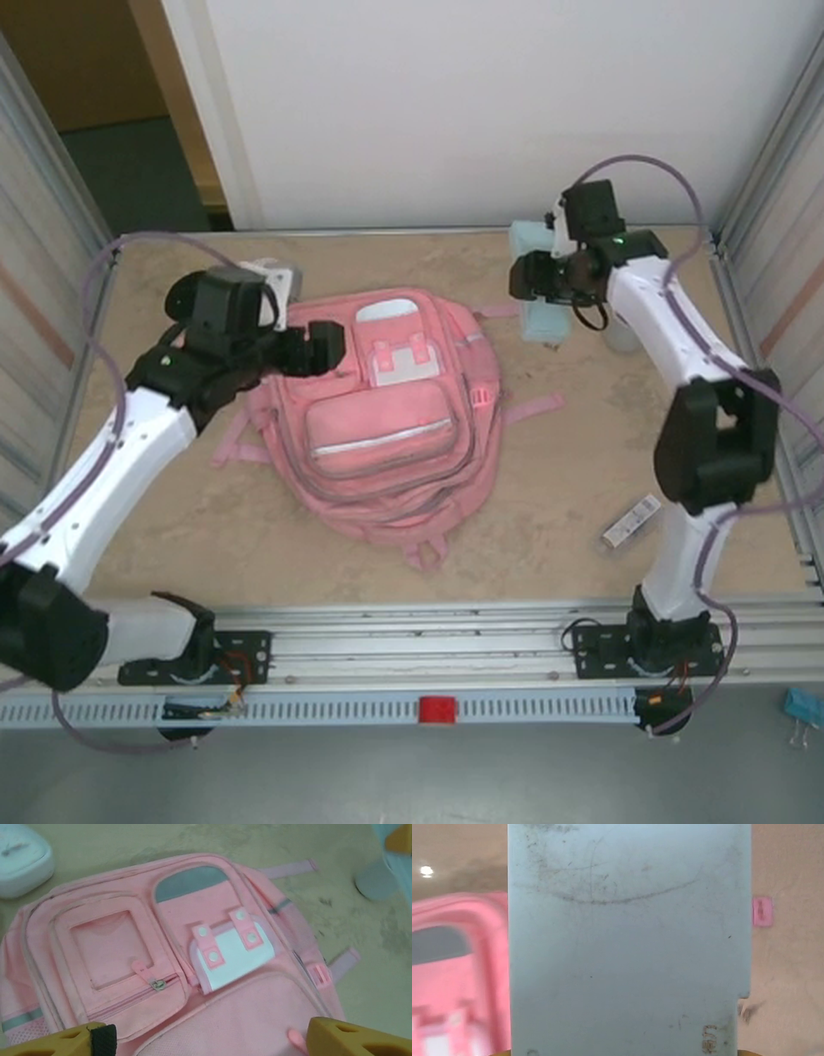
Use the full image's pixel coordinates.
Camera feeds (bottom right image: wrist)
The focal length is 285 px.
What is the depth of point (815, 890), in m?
0.242
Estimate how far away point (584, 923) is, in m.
0.070
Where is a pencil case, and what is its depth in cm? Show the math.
Location: (629, 934)
Endpoints: (510, 963), (750, 963)
Span in the image = 750 - 510 = 240 px
Actual span ~ 5.9 cm
Depth = focal length * actual span / span in the image = 285 * 5.9 / 240 = 7.0 cm
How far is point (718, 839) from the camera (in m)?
0.068
